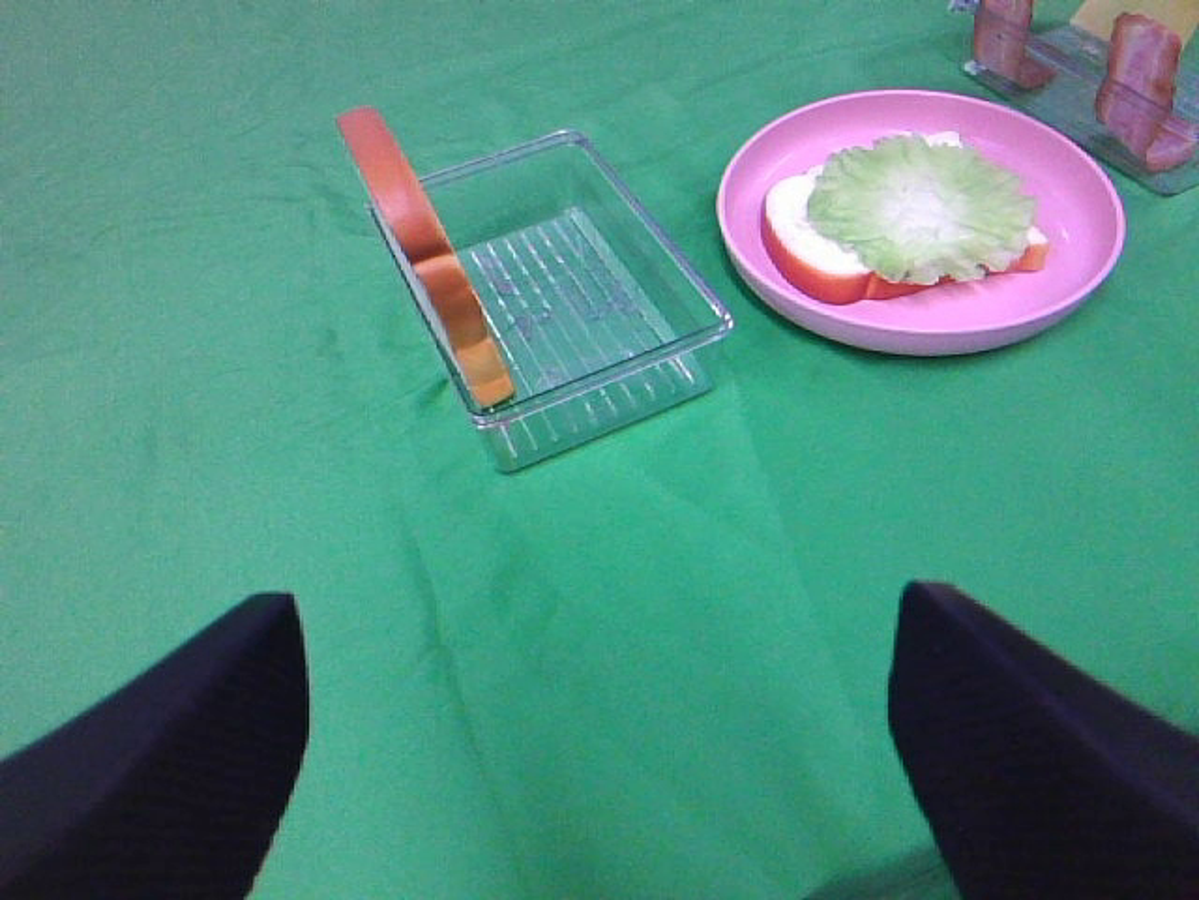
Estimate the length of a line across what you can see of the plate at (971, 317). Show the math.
Actual size ≈ 20.6 cm
Edge pixels: (720, 223), (1124, 223)
Size in pixels = 1124 - 720 = 404 px
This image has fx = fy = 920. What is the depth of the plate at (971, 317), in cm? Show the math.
Distance = focal length × actual size / size in pixels = 920 × 20.6 / 404 = 46.9 cm
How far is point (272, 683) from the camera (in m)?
0.11
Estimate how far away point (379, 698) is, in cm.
37.8
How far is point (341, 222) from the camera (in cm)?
58.7
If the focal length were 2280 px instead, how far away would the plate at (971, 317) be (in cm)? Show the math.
Distance = focal length × actual size / size in pixels = 2280 × 20.6 / 404 = 116.3 cm
